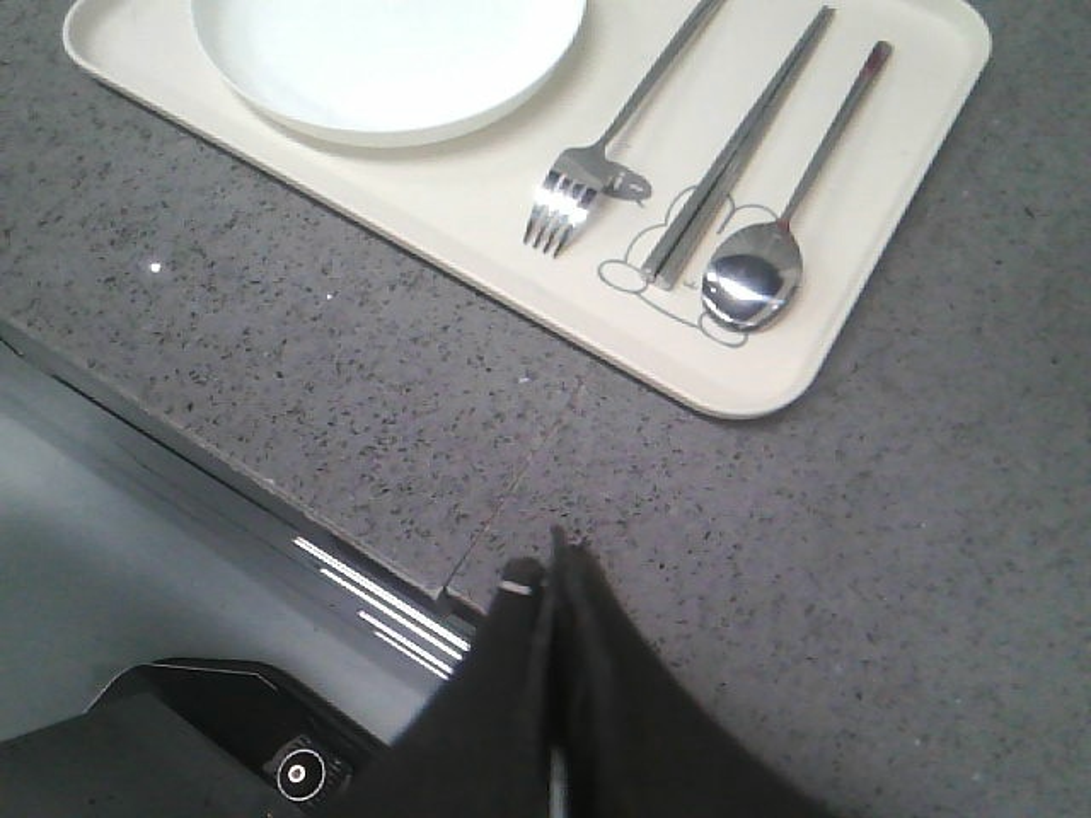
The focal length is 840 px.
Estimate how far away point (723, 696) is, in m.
0.279
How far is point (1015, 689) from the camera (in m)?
0.282
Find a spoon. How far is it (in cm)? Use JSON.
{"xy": [756, 271], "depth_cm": 33.9}
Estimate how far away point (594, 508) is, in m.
0.307
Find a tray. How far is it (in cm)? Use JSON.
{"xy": [449, 200], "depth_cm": 36.4}
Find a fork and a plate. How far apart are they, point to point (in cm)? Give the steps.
Fork: pixel (582, 174), depth ≈ 35.6 cm
Plate: pixel (353, 72), depth ≈ 39.0 cm
Offset in the image plane ≈ 11.8 cm
Depth offset = 39.0 − 35.6 = 3.4 cm
Straight-line distance = √(offset in the image plane² + depth offset²) = √(11.8² + 3.4²) = 12.3 cm
